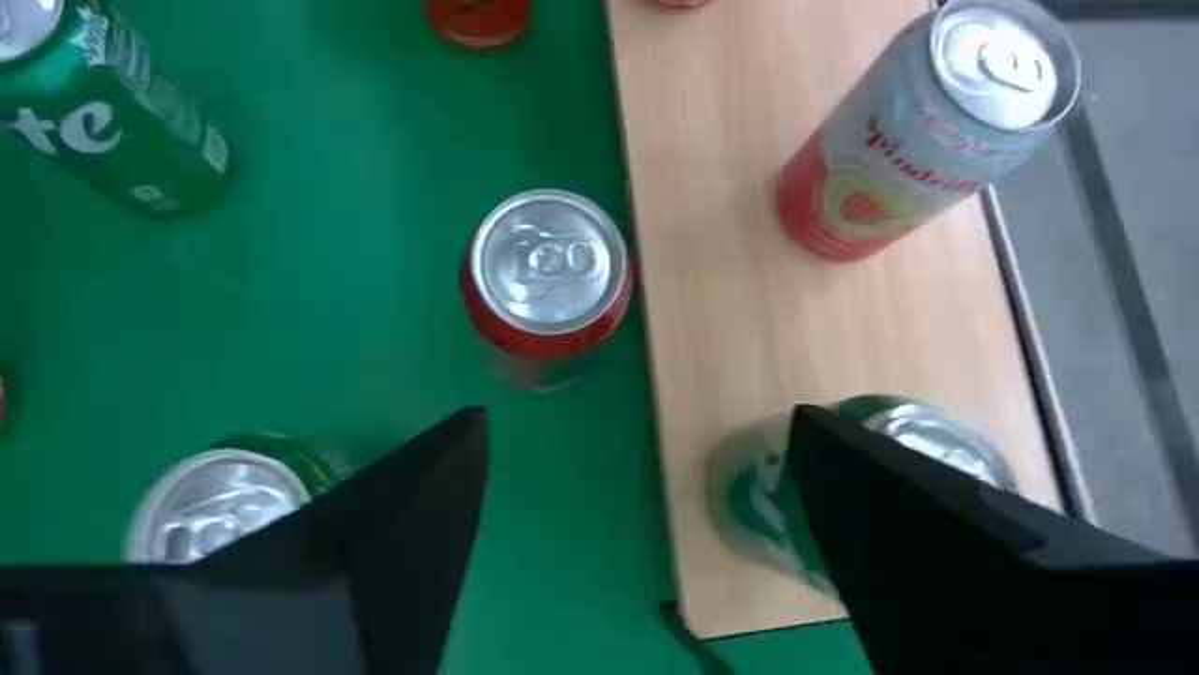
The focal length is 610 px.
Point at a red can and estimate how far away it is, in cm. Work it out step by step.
Location: (546, 282)
Endpoints: (487, 342), (612, 218)
Size in pixels = sqrt((612 - 487)^2 + (342 - 218)^2) = 176 px
True size ≈ 6.4 cm
Distance from the camera = focal length * true size / size in pixels = 610 * 6.4 / 176 = 22.2 cm
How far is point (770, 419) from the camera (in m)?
0.291
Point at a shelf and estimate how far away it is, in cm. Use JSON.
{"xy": [825, 338], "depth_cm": 30.3}
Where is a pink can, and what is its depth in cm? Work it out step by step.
Location: (909, 139)
Endpoints: (880, 55), (966, 196)
Size in pixels = sqrt((966 - 880)^2 + (196 - 55)^2) = 165 px
True size ≈ 6.1 cm
Distance from the camera = focal length * true size / size in pixels = 610 * 6.1 / 165 = 22.6 cm
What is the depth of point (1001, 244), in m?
0.365
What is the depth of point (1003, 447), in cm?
30.1
